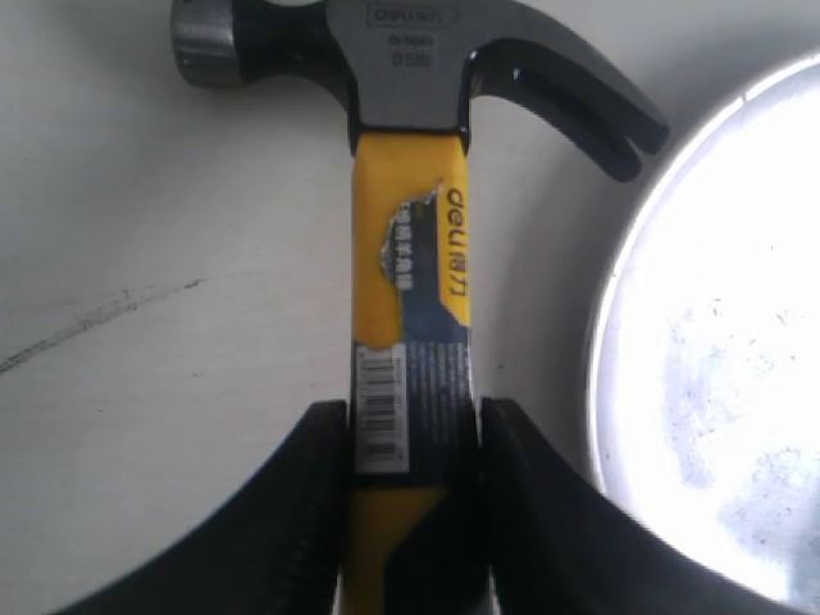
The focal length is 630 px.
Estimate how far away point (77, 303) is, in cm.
15.5
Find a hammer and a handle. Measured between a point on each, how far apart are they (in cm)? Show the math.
Hammer: pixel (405, 64), depth ~ 10.8 cm
Handle: pixel (414, 557), depth ~ 9.1 cm
Difference in the image plane ~ 7.7 cm
Depth difference = 10.8 - 9.1 = 1.7 cm
Straight-line distance = sqrt(difference in the image plane**2 + depth difference**2) = sqrt(7.7**2 + 1.7**2) = 7.9 cm
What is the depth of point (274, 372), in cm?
16.8
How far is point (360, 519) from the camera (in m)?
0.093
